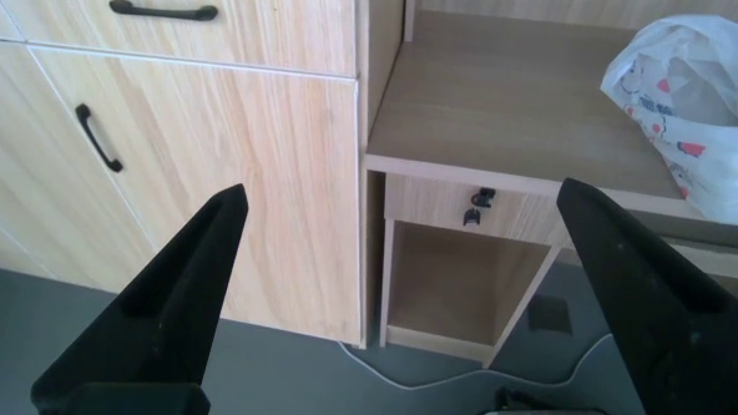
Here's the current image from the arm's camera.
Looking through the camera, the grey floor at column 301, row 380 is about 106.3 centimetres away.
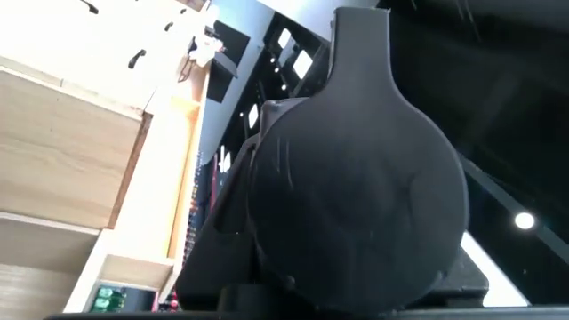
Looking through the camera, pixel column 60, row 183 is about 56.8 centimetres away.
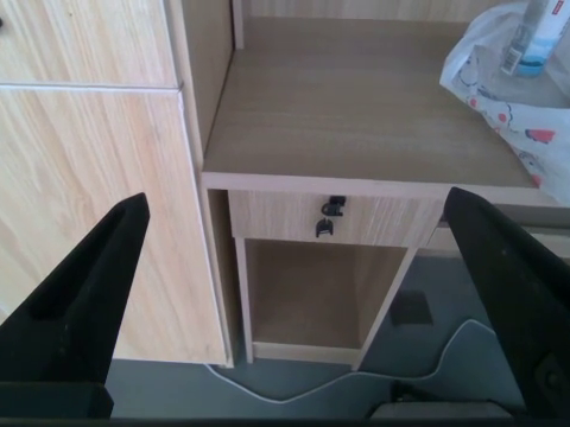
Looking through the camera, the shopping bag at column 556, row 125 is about 43.9 centimetres away.
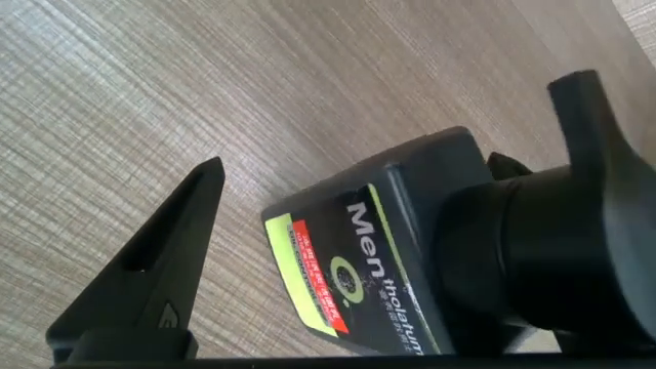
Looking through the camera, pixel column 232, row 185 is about 15.6 centimetres away.
